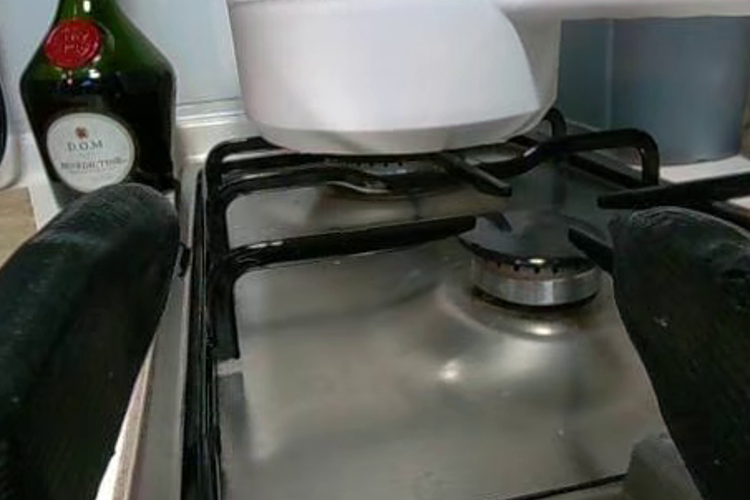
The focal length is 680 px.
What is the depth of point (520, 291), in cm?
23.6
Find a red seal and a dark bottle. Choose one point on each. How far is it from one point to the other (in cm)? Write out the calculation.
Red seal: at (72, 44), depth ≈ 42.6 cm
Dark bottle: at (98, 82), depth ≈ 42.4 cm
Gap in the image plane ≈ 3.0 cm
Depth gap = 42.6 - 42.4 = 0.2 cm
Total distance = sqrt(gap in the image plane^2 + depth gap^2) = sqrt(3.0^2 + 0.2^2) = 3.0 cm
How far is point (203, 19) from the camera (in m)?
0.533
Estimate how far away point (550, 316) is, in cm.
23.2
